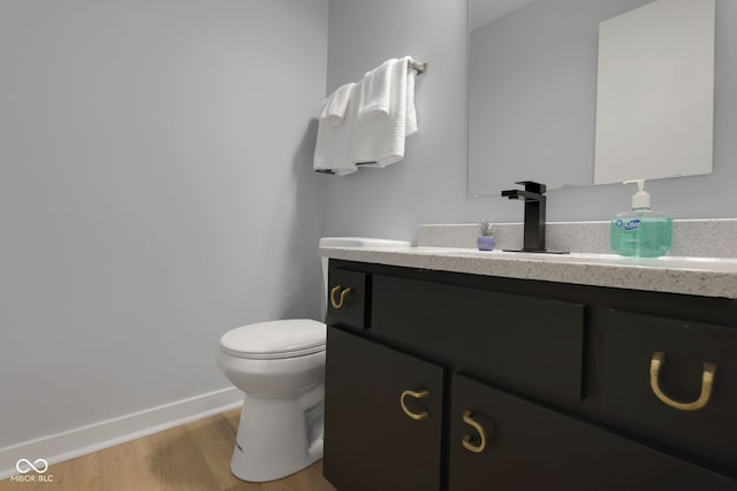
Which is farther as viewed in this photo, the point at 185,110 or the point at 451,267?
the point at 185,110

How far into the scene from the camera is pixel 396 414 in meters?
0.79

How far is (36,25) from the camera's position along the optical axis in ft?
3.98

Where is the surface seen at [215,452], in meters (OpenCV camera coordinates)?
(-0.58, 0.79, 1.34)

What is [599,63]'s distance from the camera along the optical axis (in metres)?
0.96

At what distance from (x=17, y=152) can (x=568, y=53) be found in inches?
70.7

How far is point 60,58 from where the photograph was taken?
1.25 m

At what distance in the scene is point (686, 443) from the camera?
1.41ft

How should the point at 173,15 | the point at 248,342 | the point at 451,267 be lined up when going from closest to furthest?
1. the point at 451,267
2. the point at 248,342
3. the point at 173,15

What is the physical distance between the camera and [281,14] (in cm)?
179

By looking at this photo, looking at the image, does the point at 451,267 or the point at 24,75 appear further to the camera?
the point at 24,75

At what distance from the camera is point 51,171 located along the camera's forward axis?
125 centimetres

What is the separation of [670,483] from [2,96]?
192 cm

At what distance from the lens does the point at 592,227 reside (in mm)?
917

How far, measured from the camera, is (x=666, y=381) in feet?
1.43

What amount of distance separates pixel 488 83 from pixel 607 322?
3.24ft

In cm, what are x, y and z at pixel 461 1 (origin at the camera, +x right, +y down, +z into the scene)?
(34, -90, 129)

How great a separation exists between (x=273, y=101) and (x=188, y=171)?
0.56 meters

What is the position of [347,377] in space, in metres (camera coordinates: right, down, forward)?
(-0.06, 0.35, 0.92)

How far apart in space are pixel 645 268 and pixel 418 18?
1.40 metres

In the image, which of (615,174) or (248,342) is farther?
(248,342)

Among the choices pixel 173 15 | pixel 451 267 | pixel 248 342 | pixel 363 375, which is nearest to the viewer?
pixel 451 267

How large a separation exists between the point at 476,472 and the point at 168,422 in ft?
4.62
